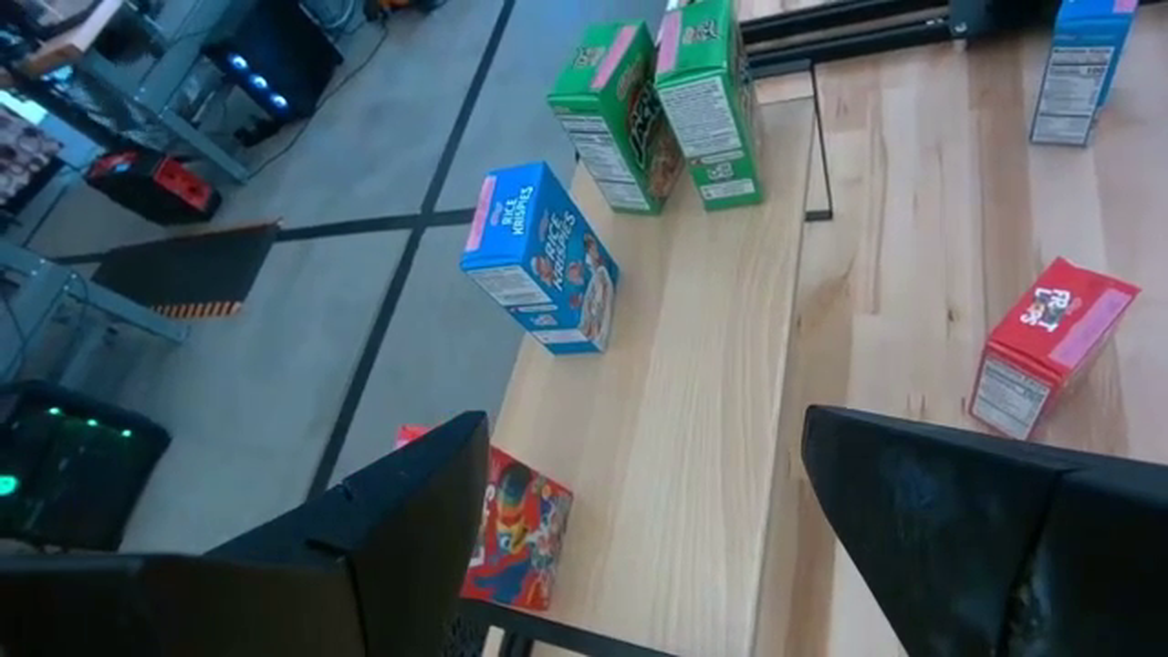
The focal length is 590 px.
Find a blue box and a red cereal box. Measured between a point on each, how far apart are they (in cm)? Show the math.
Blue box: pixel (537, 261), depth: about 34.3 cm
Red cereal box: pixel (530, 500), depth: about 33.3 cm
Offset across the image: about 13.6 cm
Depth offset = 34.3 - 33.3 = 1.0 cm
Total distance = sqrt(offset across the image^2 + depth offset^2) = sqrt(13.6^2 + 1.0^2) = 13.6 cm
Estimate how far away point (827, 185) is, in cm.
57.7
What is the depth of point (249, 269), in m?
2.61
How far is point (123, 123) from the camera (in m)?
2.89
